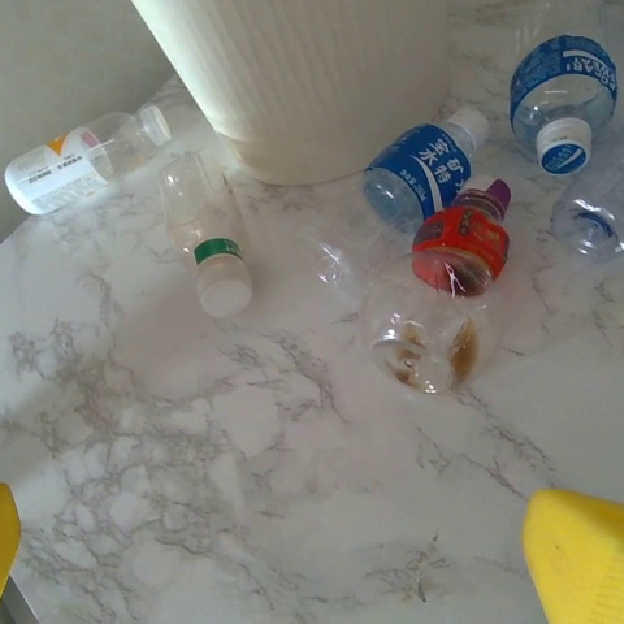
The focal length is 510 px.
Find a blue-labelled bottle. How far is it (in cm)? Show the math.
Position in the image: (419, 174)
Edges: (377, 212), (483, 117)
Apparent span = sqrt((483 - 377)^2 + (212 - 117)^2) = 142 px
Physical span: about 9.8 cm
Distance from the camera = focal length * physical span / apparent span = 510 * 9.8 / 142 = 35.2 cm
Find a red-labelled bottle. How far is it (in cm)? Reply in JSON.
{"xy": [463, 243], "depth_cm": 29.0}
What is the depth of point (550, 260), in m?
0.321
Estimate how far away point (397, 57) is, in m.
0.375
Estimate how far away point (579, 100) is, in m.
0.323
